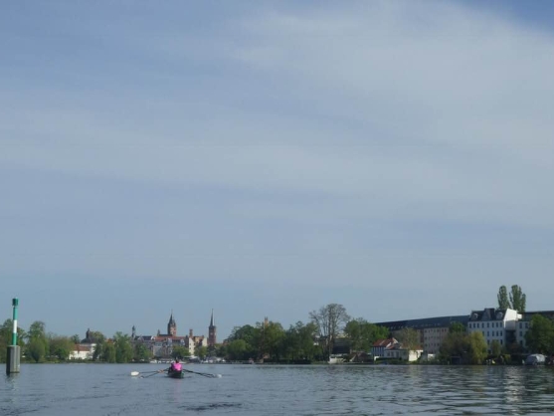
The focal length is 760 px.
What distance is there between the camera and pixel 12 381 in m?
72.7

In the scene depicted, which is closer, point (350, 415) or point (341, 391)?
point (350, 415)

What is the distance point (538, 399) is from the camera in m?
45.3

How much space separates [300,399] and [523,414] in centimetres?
1572

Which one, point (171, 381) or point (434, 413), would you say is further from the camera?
point (171, 381)

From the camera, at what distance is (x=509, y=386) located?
197 ft

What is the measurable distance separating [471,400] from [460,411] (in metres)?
7.77

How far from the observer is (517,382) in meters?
67.2

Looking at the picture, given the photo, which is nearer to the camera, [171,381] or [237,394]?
[237,394]

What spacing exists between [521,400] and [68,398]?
93.5ft

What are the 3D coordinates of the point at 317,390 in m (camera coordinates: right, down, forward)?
(3.09, 13.84, 57.60)

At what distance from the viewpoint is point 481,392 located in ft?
171

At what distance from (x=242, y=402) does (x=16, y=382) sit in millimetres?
34071

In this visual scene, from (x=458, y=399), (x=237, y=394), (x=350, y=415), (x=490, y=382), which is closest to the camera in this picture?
(x=350, y=415)

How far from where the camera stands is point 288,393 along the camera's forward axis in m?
54.1

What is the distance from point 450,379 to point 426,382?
642 centimetres

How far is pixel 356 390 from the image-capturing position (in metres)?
57.0

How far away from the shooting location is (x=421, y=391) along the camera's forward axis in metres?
54.9

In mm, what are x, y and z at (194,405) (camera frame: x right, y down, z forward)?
(-4734, 11328, 43635)

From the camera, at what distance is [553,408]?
1531 inches

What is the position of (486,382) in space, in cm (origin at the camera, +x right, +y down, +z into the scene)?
(1862, 1549, 6728)

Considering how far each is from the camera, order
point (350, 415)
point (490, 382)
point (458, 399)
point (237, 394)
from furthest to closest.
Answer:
point (490, 382), point (237, 394), point (458, 399), point (350, 415)

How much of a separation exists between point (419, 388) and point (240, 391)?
14.0m
